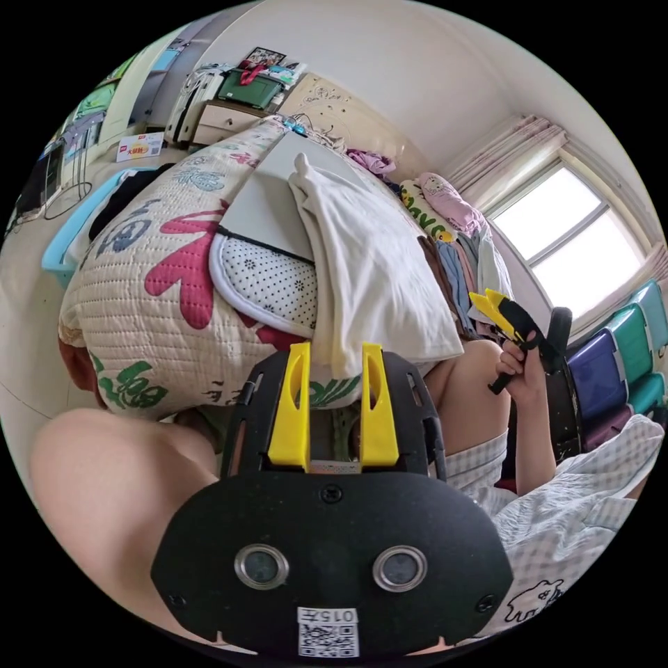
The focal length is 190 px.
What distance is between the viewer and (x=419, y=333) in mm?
233

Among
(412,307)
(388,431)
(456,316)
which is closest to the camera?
(388,431)

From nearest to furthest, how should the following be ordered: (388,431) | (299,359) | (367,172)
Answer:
(388,431) < (299,359) < (367,172)

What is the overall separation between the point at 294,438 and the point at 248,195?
27.0 cm

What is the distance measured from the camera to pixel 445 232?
115.9 cm

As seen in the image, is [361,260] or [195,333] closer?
[195,333]

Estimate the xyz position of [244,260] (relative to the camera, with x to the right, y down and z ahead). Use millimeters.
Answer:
(-80, -69, 150)

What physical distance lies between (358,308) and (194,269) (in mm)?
154

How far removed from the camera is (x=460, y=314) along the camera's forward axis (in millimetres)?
484

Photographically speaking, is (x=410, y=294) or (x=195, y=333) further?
(x=410, y=294)

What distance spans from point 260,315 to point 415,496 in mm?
150

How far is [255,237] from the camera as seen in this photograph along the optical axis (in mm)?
165

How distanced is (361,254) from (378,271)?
2.7cm

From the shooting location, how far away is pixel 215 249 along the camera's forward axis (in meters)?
0.138

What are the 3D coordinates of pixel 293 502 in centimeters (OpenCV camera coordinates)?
(-1.2, 4.5, 4.3)

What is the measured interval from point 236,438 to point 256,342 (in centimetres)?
10.7

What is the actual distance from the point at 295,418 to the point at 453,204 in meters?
1.717

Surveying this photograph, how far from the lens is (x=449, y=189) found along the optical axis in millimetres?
1170

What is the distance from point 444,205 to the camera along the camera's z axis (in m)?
1.165

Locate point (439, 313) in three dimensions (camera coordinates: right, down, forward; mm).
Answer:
(155, -41, 271)

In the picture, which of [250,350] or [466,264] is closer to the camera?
[250,350]

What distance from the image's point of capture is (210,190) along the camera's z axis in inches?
6.71

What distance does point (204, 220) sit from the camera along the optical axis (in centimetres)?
14.8
